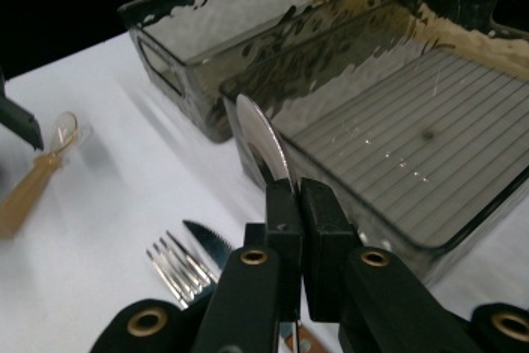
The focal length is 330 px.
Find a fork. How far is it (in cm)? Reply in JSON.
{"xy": [191, 281], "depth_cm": 20.4}
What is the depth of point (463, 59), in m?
0.309
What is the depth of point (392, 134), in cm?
25.9
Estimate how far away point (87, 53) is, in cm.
43.0
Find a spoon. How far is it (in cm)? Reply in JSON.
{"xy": [11, 212], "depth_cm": 24.5}
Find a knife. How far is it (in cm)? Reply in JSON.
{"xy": [215, 244], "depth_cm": 21.6}
